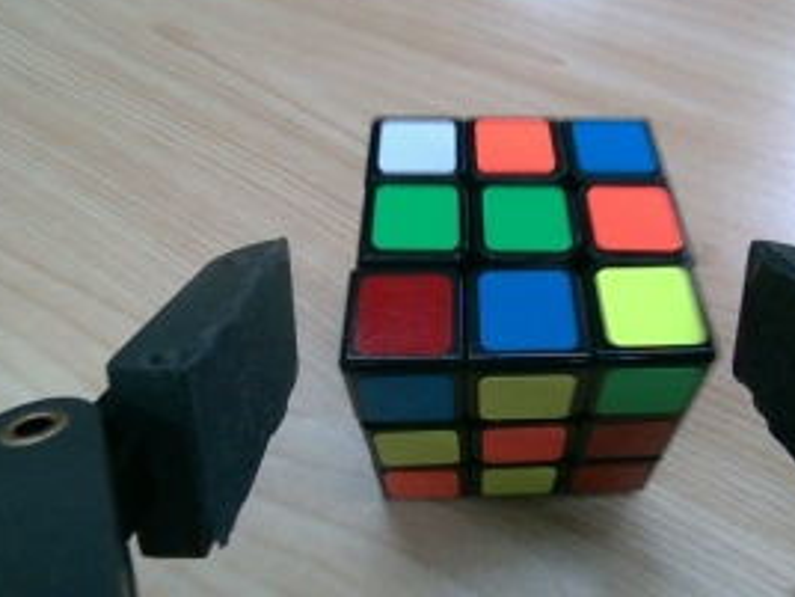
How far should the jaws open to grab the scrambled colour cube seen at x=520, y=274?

I'd say 5.2 centimeters.

